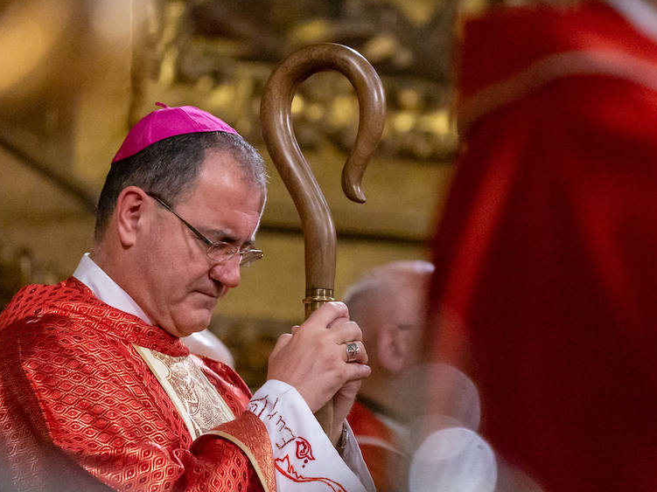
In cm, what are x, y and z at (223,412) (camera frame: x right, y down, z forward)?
(-23, 37, 531)

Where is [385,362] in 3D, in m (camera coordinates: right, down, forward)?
(0.18, 0.37, 7.66)

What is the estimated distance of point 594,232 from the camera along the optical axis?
226 centimetres

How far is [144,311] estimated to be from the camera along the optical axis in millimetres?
5083

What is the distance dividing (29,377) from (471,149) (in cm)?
190

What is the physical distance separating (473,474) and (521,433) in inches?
49.7

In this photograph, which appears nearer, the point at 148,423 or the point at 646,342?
the point at 646,342

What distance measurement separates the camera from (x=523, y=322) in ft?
7.78

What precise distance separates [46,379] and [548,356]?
2.15 metres

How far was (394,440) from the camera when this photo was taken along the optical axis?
7019 mm

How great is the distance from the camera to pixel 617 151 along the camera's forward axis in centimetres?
228

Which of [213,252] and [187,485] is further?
[213,252]

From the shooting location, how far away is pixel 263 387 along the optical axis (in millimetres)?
4407

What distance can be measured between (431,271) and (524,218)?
12.0 inches

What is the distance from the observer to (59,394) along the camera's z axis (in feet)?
14.1

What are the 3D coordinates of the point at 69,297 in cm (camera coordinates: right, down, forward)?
(-53, 10, 485)

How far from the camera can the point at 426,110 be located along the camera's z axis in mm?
10677

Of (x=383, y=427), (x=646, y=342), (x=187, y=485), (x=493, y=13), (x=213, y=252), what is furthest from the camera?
(x=383, y=427)

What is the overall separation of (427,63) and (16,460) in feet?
22.7

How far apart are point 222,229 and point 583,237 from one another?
267 centimetres

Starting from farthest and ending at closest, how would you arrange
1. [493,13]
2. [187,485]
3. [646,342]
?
[187,485]
[493,13]
[646,342]

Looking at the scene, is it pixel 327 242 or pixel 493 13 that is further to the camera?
pixel 327 242

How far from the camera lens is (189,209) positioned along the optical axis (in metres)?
4.87
